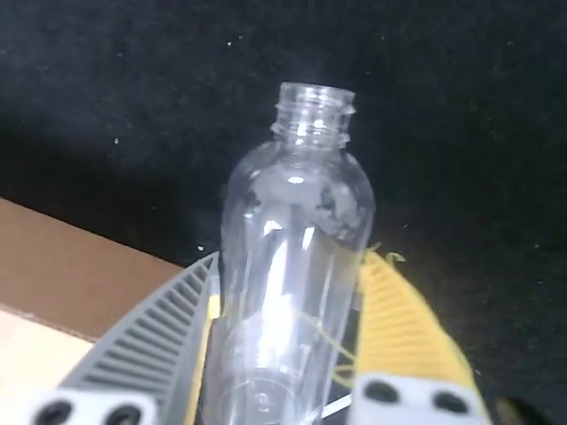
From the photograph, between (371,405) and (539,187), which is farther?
(539,187)

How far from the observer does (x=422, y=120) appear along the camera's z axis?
12.9cm

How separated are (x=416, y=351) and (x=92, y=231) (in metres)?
0.121

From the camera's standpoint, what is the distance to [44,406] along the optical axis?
0.229 feet

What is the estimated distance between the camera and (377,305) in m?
0.106

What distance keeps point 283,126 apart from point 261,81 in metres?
0.025

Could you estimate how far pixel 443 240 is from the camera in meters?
0.140

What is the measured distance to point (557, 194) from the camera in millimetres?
131

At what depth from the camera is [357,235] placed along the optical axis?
0.382 feet

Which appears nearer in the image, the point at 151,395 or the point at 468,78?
the point at 151,395

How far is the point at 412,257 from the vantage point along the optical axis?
0.143 m

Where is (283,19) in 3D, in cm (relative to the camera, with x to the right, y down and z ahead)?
(0.3, -5.8, 12.4)

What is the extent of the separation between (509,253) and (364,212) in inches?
2.37

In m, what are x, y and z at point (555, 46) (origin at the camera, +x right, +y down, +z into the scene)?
(0.084, -0.048, 0.119)

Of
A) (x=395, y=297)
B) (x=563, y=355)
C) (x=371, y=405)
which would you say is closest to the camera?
(x=371, y=405)

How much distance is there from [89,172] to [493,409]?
179 millimetres

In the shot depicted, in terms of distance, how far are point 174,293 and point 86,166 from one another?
6.6 cm

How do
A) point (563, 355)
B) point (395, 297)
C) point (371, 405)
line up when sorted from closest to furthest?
point (371, 405) < point (395, 297) < point (563, 355)

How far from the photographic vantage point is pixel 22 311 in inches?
4.10

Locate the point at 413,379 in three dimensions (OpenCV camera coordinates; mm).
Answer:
(27, 34, 79)

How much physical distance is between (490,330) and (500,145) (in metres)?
0.068

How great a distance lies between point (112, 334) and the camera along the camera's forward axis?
0.090m
